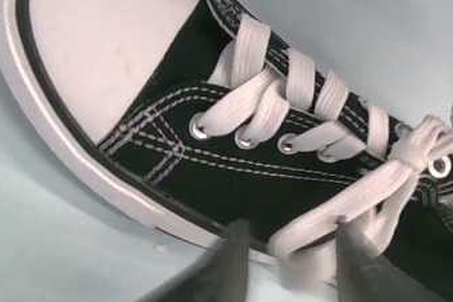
Straight-line range from the fingertips to the shoe located at <177, 106>: 6 cm.
